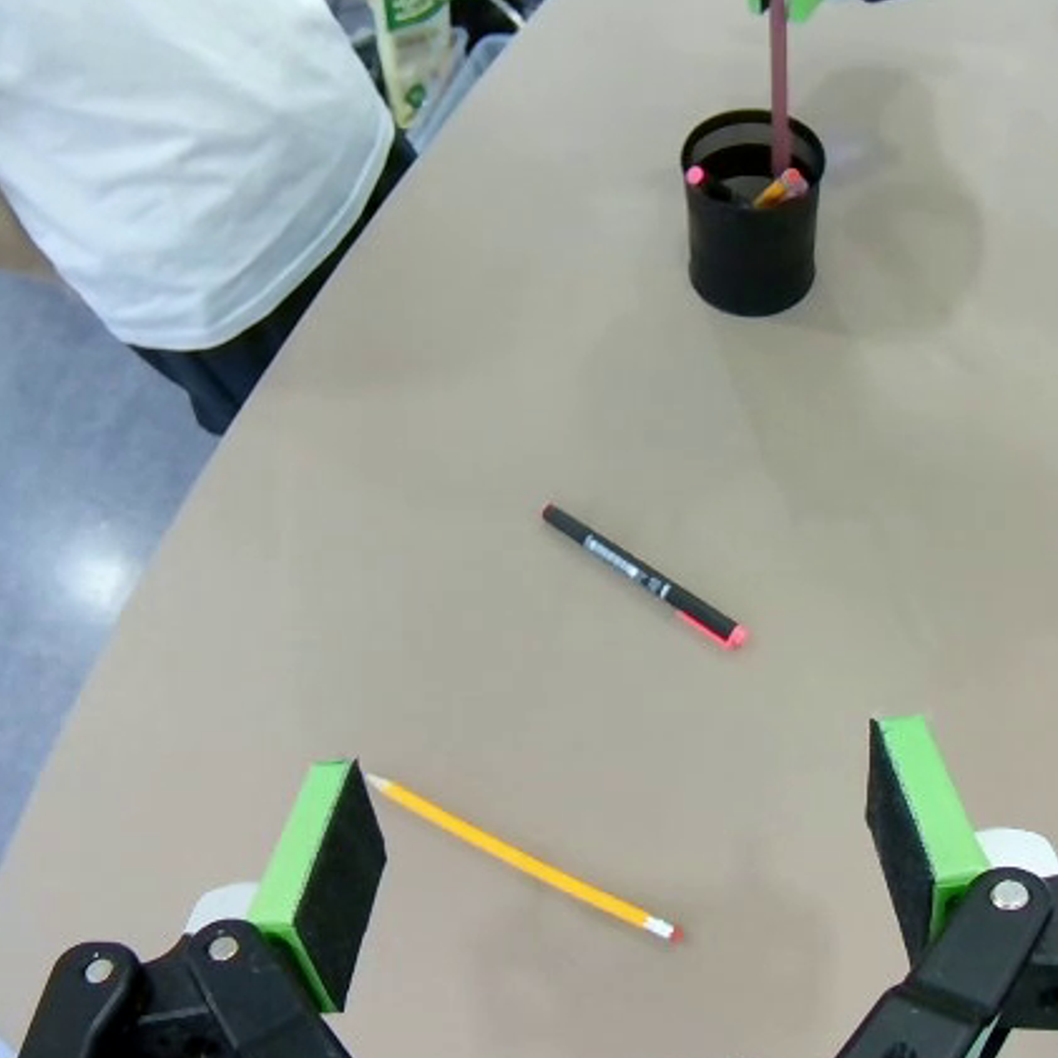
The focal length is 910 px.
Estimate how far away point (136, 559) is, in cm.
165.9
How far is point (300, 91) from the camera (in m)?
0.683
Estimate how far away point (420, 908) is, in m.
0.436
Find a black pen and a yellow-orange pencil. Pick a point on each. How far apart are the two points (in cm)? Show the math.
Black pen: at (712, 621), depth: about 47.5 cm
Yellow-orange pencil: at (549, 878), depth: about 43.0 cm
Gap across the image: about 15.1 cm
Depth gap = 47.5 - 43.0 = 4.5 cm
Distance = sqrt(gap across the image^2 + depth gap^2) = sqrt(15.1^2 + 4.5^2) = 15.8 cm
